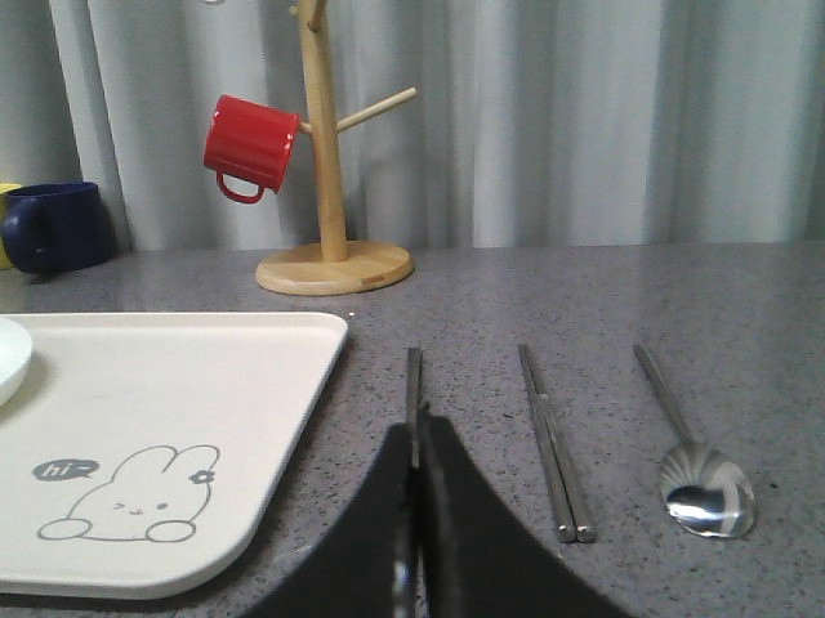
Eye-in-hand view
### Which way should you move, and how far in each direction, so you point directly at the spoon?
Right by 12.4cm, down by 10.5cm

### What is the distance between the camera and the spoon?
About 27.6cm

